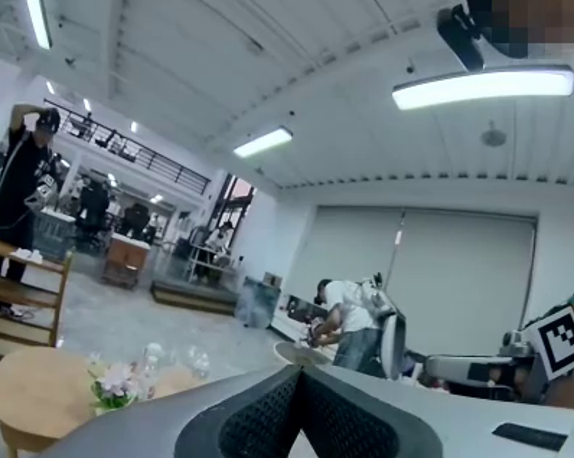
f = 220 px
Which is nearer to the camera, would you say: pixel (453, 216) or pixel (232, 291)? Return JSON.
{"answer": "pixel (453, 216)"}

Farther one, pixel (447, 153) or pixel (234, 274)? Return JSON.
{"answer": "pixel (234, 274)"}

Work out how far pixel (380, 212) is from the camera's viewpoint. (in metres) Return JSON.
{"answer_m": 3.31}

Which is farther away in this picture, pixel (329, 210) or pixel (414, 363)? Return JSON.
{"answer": "pixel (329, 210)"}

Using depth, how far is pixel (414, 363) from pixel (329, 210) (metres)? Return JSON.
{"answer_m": 2.85}

